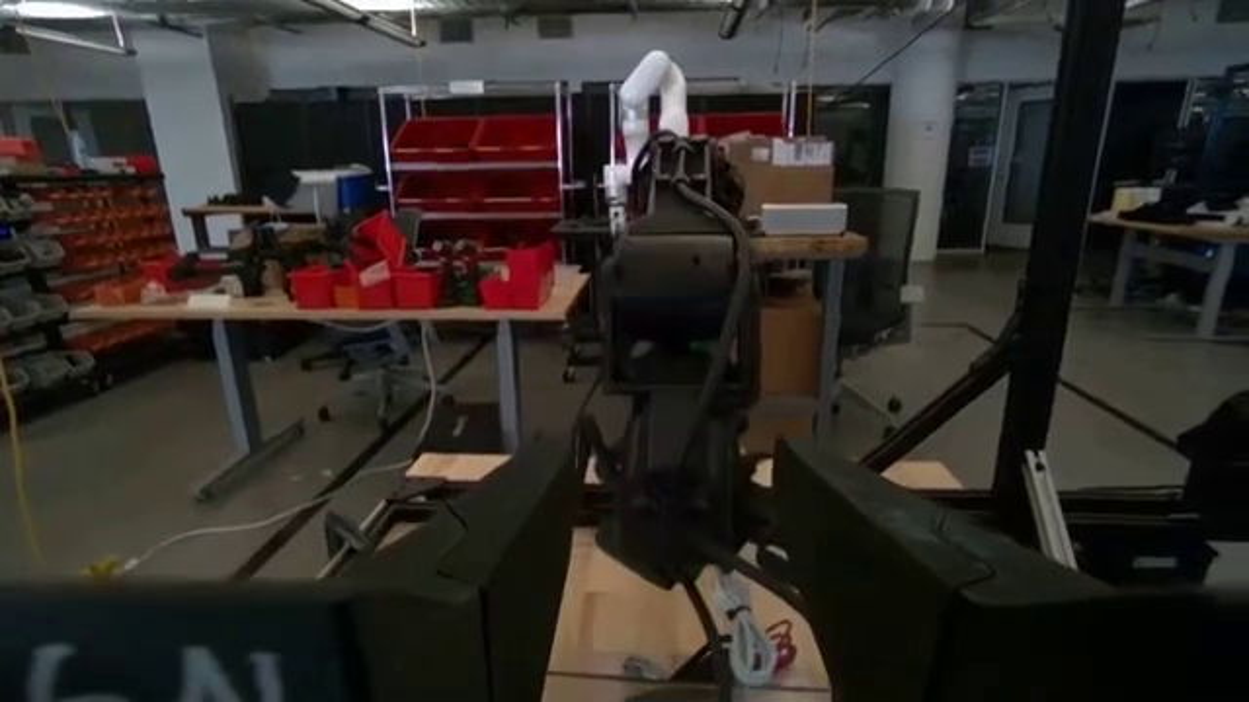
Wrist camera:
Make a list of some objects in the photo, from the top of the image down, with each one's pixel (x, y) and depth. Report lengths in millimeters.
1. red plastic bin: [525, 137], 4429 mm
2. red plastic bin: [422, 139], 4475 mm
3. cardboard box: [799, 170], 2515 mm
4. red plastic bin: [438, 192], 4450 mm
5. red plastic bin: [510, 192], 4440 mm
6. white box: [814, 219], 2247 mm
7. wooden workbench: [1134, 244], 4816 mm
8. gray storage bin: [43, 252], 3539 mm
9. red plastic bin: [311, 287], 2285 mm
10. red plastic bin: [414, 289], 2230 mm
11. wooden workbench: [566, 289], 2517 mm
12. gray storage bin: [51, 307], 3561 mm
13. black mesh office chair: [875, 314], 2939 mm
14. gray storage bin: [79, 363], 3657 mm
15. gray storage bin: [43, 371], 3504 mm
16. wooden workbench: [609, 613], 614 mm

